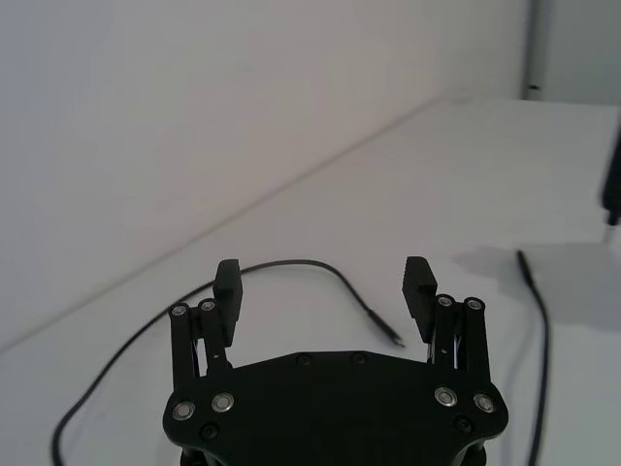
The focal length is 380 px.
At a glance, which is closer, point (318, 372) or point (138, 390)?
point (318, 372)

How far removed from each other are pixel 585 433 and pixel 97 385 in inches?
14.33

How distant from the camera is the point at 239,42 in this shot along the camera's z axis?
47.2 cm

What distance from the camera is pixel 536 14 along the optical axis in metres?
0.853

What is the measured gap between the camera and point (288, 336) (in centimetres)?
31.8

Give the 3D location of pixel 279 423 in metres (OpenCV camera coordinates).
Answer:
(-0.008, 0.049, 0.098)

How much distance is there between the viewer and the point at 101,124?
1.267ft

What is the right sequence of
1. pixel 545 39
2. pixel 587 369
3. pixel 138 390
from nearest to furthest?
1. pixel 587 369
2. pixel 138 390
3. pixel 545 39

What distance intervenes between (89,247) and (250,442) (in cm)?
39.0

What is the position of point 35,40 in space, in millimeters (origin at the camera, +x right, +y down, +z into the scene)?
(-240, -170, 331)

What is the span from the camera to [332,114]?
2.052ft

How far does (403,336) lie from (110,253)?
332 millimetres

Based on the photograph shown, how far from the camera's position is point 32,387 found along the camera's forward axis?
0.339 meters

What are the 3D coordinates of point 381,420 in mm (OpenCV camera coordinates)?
(19, 48, 98)

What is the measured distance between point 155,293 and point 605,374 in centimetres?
41.0

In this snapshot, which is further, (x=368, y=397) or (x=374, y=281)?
(x=374, y=281)

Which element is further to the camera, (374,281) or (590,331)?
(374,281)

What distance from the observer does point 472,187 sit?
0.469 metres

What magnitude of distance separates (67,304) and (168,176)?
179 mm

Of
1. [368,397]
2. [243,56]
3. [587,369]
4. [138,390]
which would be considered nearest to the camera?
[368,397]

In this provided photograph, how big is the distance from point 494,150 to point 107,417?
1.855 feet

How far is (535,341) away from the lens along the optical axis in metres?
0.275

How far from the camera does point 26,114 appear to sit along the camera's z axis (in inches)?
13.40
